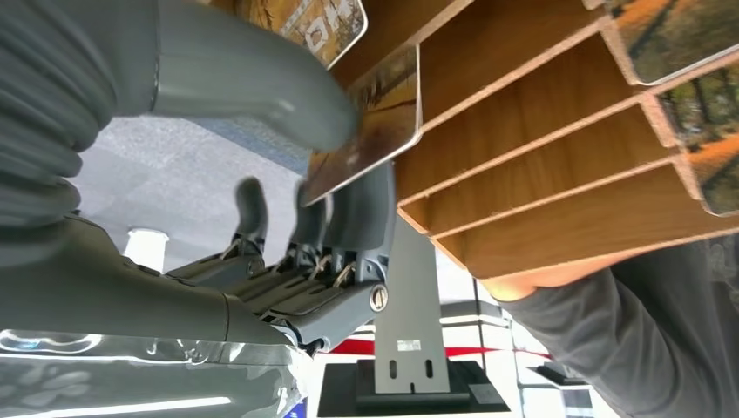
Question: closer to camera: pixel column 468, row 260 or pixel column 632, row 68?
Answer: pixel column 632, row 68

Question: Please estimate how far pixel column 468, row 260 lies from pixel column 632, row 68. (in inches) Digits only.
Answer: 5.0

Question: Depth to pixel column 693, row 52, please. (in inches) Digits only.
Answer: 3.5

Question: Which is farther away in this picture, pixel column 450, row 243 or pixel column 572, row 36?
Answer: pixel column 450, row 243

